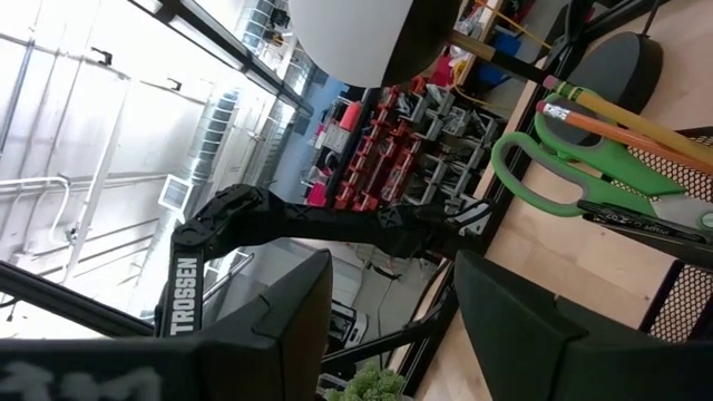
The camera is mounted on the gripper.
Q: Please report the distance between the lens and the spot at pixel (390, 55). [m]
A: 0.38
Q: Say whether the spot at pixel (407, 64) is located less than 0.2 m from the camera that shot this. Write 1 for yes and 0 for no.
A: 0
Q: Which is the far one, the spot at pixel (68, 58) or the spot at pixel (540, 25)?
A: spot at pixel (540, 25)
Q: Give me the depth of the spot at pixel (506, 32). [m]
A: 3.23
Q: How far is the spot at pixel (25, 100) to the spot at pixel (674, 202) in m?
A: 3.13
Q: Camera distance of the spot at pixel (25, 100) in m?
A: 2.25
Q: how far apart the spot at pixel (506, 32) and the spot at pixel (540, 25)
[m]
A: 0.28
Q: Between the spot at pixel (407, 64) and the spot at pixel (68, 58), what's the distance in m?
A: 2.92
